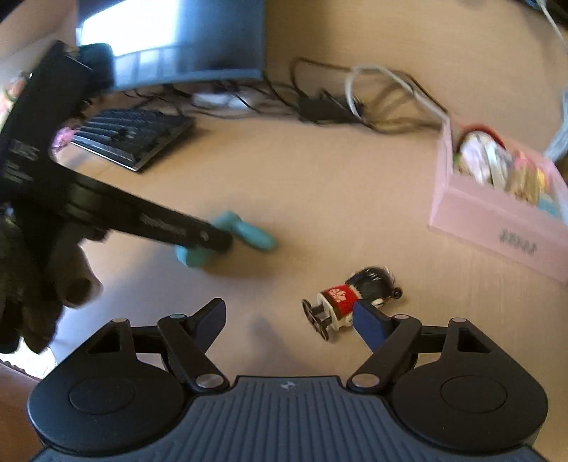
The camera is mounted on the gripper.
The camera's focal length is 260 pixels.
> How big is the depth gap between the point at (414, 223) and the point at (183, 386) in inches? Digits only.
7.6
> how far away is the doll located at (342, 302) from the camera in this shot
[inches] Digits only.
6.5
> Estimate the true distance between the point at (234, 107) and the point at (414, 223). [inches] Digits only.
17.2
> Estimate the camera's range to the point at (234, 107). [inches] Digits only.
19.8
> The point at (510, 212) — depth in inches? Digits only.
7.0
> How far are the point at (183, 386) and the doll located at (342, 302) from each other in inches? Digits only.
5.0
> Could you work out the distance between the point at (324, 342) and the point at (326, 120) in inches? Digits only.
14.5
> the depth at the point at (324, 342) in inches? Digits only.
6.8
